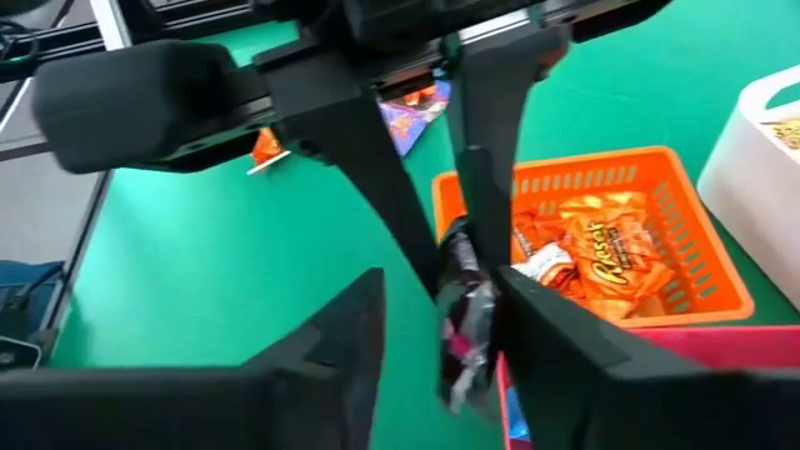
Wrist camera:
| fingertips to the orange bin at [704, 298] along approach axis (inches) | 4 |
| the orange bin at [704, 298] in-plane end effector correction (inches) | right: 6; down: 2 |
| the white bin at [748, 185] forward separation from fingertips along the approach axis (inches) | 6 |
